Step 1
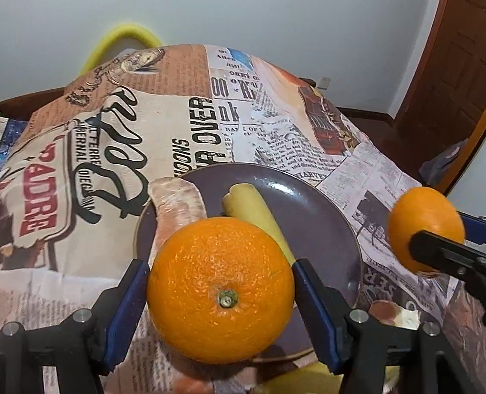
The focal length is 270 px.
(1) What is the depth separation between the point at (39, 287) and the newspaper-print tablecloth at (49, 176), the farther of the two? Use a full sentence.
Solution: With the point at (39, 287) set to zero depth, the newspaper-print tablecloth at (49, 176) sits at 8.0 cm.
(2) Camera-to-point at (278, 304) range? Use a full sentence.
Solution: The range from the camera to the point at (278, 304) is 9.6 cm.
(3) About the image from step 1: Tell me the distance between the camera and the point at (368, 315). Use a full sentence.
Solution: The point at (368, 315) has a depth from the camera of 7.5 cm.
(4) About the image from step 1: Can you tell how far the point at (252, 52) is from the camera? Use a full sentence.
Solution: Measured from the camera, the point at (252, 52) is 135.0 cm away.
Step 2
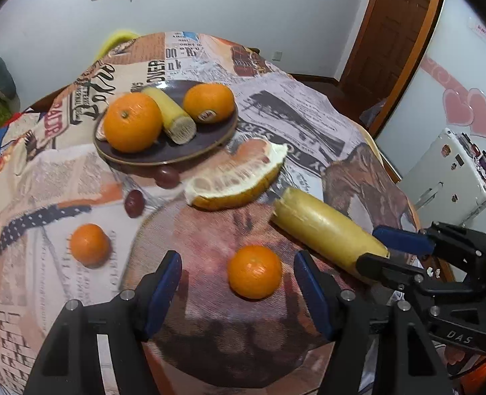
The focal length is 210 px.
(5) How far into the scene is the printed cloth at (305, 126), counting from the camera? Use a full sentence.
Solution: In this image, the depth of the printed cloth at (305, 126) is roughly 29.2 cm.
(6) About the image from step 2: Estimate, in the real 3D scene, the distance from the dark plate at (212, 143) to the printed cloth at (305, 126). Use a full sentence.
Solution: The distance separating the dark plate at (212, 143) and the printed cloth at (305, 126) is roughly 15.7 cm.
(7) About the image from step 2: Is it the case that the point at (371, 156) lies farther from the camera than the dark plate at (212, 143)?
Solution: Yes
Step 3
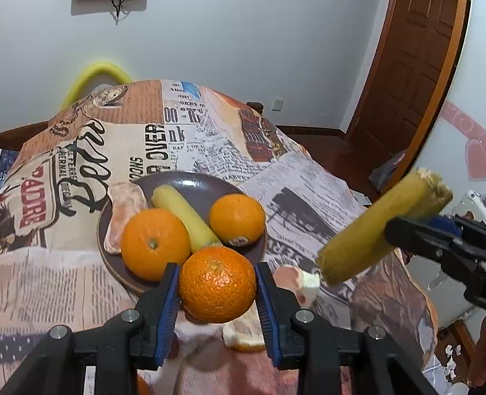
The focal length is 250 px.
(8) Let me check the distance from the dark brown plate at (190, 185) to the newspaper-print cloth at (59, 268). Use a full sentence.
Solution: The 3D distance between the dark brown plate at (190, 185) and the newspaper-print cloth at (59, 268) comes to 20.2 cm.
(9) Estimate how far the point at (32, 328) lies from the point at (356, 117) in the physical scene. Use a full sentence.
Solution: Measured in 3D, the distance from the point at (356, 117) to the point at (32, 328) is 249.6 cm.
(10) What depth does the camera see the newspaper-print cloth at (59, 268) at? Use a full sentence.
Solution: The newspaper-print cloth at (59, 268) lies at roughly 19.1 cm from the camera.
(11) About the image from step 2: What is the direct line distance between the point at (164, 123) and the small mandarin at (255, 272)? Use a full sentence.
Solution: The distance of the point at (164, 123) from the small mandarin at (255, 272) is about 18.1 cm.
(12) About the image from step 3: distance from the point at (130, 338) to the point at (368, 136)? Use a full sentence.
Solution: The actual distance between the point at (130, 338) and the point at (368, 136) is close to 237.8 cm.
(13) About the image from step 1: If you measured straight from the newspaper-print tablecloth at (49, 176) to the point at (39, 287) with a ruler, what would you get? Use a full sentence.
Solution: The distance separating the newspaper-print tablecloth at (49, 176) and the point at (39, 287) is roughly 13.0 cm.
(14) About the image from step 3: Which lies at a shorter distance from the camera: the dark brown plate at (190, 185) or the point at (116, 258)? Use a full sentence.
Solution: Between the dark brown plate at (190, 185) and the point at (116, 258), the one more in the foreground is the point at (116, 258).
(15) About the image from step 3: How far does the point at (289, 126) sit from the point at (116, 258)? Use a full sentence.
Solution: The distance from the point at (116, 258) to the point at (289, 126) is 200.2 cm.
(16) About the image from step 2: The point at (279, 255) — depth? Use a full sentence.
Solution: The estimated depth of the point at (279, 255) from the camera is 15.6 cm.
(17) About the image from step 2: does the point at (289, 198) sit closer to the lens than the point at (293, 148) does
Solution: Yes
